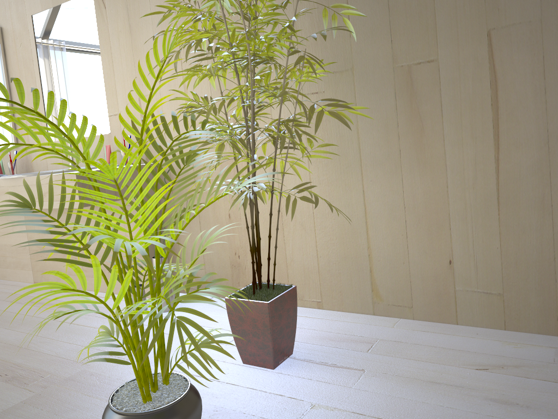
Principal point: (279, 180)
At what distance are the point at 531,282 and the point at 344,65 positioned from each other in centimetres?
116

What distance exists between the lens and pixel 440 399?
147 cm

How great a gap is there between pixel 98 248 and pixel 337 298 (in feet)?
4.39

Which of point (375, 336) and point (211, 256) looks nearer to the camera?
point (375, 336)

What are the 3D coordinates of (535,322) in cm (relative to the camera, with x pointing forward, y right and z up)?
(185, 98, -54)

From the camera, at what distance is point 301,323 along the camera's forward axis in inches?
86.1

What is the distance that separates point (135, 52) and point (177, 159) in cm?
174

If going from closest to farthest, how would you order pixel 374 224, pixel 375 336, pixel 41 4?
pixel 375 336, pixel 374 224, pixel 41 4

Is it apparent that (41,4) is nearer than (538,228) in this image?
No

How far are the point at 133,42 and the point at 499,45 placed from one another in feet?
6.47

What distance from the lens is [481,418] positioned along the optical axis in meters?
1.36

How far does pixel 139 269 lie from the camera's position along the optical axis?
9.22 ft

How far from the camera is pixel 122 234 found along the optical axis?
2850 mm

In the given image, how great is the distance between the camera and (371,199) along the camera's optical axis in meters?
2.14

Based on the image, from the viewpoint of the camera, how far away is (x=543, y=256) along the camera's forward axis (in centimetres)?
181

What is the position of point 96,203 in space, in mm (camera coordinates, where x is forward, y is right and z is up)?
(1094, -414, -53)

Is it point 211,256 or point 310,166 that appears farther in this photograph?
point 211,256

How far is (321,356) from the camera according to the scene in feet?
6.03

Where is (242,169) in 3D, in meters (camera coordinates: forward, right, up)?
(1.28, -0.10, 0.03)

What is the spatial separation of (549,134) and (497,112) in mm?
194

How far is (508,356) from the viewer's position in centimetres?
169

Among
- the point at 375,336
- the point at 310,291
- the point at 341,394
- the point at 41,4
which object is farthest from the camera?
the point at 41,4

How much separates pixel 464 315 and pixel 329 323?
57 cm
